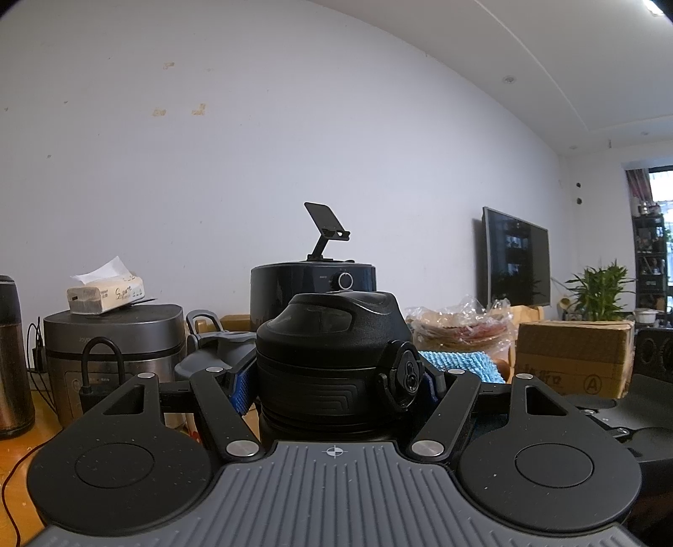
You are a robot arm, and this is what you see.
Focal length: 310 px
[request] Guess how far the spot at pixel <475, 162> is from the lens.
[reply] About 1585 millimeters.
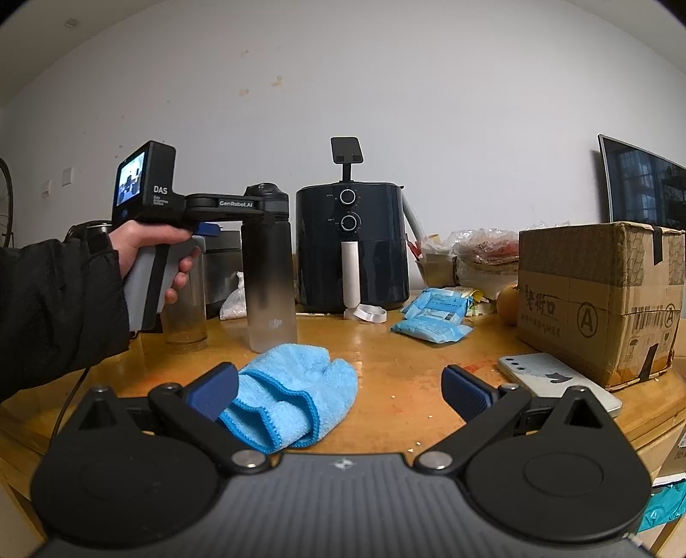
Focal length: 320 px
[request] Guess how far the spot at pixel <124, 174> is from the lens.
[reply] About 264 millimeters.
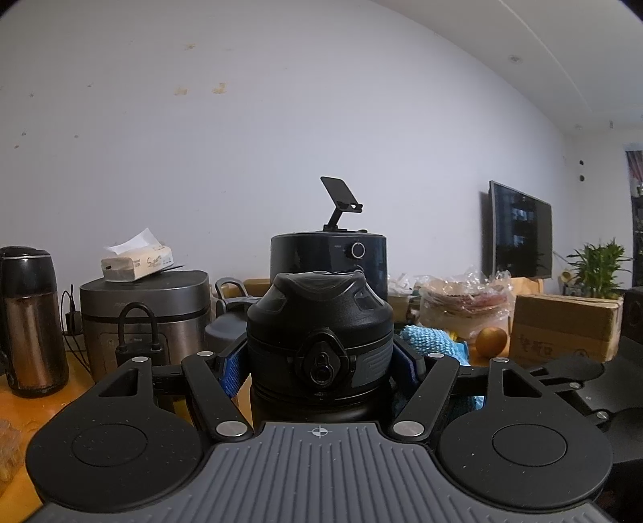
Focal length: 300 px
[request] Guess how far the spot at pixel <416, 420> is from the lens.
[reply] About 65 millimeters.
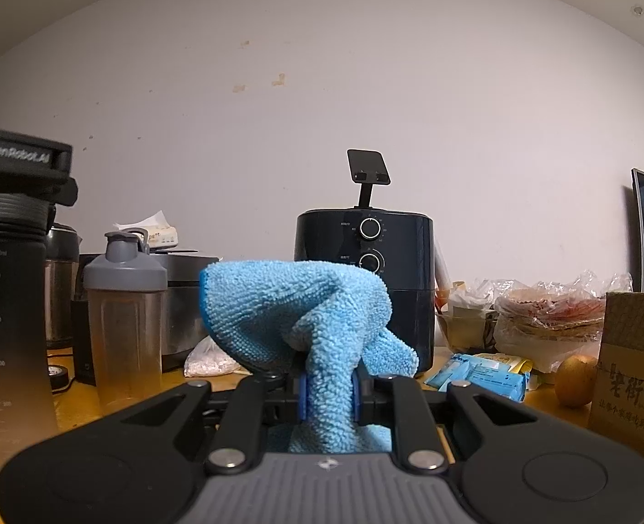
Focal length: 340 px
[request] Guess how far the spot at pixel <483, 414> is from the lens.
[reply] About 68 millimeters.
